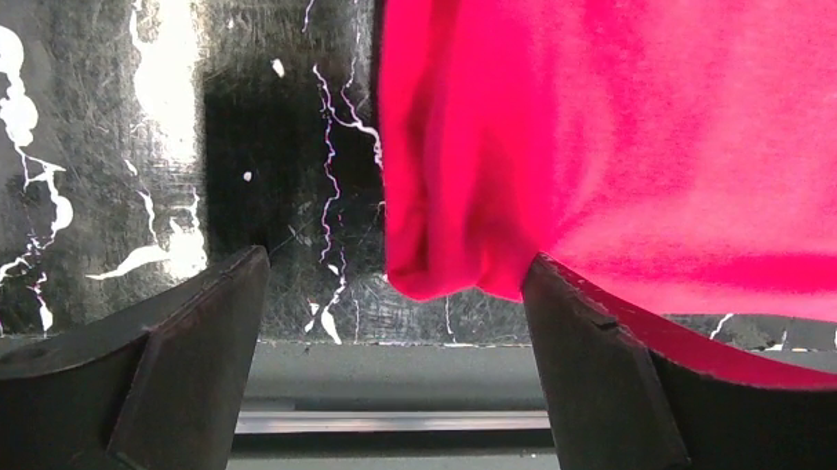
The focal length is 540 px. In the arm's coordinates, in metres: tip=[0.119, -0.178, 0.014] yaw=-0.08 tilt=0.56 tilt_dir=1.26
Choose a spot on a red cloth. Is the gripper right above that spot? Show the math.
Red cloth: pixel (608, 68)
Spot straight below the gripper: (389, 262)
Offset right in the image ≈ 0.058 m
Offset up in the image ≈ 0.055 m
Image right, in the arm's axes = (cos(yaw), sin(yaw)) = (cos(-0.08), sin(-0.08)) = (0.997, -0.080)
Image up, in the arm's axes = (-sin(yaw), cos(yaw)) = (0.080, 0.997)
Move = offset right * image right + offset up * image up = 0.058 * (0.997, -0.080) + 0.055 * (0.080, 0.997) = (0.062, 0.050) m
Target = tip + move = (0.119, -0.178) + (0.062, 0.050) = (0.181, -0.128) m
Distance to move = sqrt(0.062^2 + 0.050^2) = 0.080 m
Lined up (within 0.02 m)? 0.080 >= 0.02, so no
